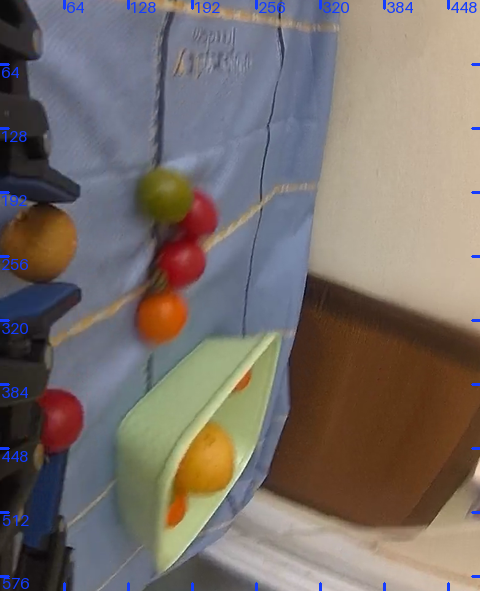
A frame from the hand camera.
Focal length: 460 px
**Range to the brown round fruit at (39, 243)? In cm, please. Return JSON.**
{"estimate_cm": 13.2}

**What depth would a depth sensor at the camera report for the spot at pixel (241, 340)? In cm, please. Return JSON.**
{"estimate_cm": 35.8}

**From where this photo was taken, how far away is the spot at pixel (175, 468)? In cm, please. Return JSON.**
{"estimate_cm": 24.9}

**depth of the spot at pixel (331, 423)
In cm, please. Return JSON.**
{"estimate_cm": 56.0}

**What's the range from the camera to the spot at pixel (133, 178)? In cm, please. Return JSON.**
{"estimate_cm": 21.2}

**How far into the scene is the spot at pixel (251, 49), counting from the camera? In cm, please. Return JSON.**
{"estimate_cm": 27.8}

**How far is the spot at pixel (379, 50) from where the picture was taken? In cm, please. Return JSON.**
{"estimate_cm": 37.3}

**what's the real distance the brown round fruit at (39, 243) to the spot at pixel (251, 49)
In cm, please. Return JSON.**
{"estimate_cm": 22.1}

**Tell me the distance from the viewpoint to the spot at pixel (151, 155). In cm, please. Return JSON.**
{"estimate_cm": 22.0}

